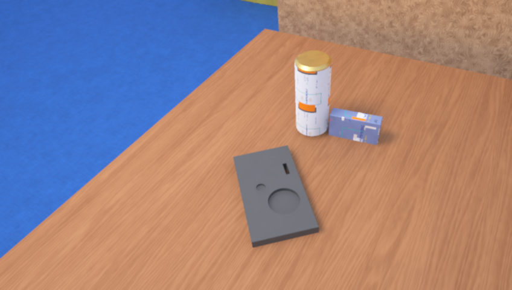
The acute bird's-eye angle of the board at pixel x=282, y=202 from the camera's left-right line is 79 deg.
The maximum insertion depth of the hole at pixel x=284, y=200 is 5 mm.
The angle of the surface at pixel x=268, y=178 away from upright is 90 deg.
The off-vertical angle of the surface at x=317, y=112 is 0 deg.
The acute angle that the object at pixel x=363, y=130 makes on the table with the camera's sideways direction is 24 deg.
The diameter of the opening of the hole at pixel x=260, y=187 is 14 mm.
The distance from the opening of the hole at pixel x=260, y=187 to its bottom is 3 mm.
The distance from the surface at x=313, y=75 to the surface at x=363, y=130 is 126 mm.
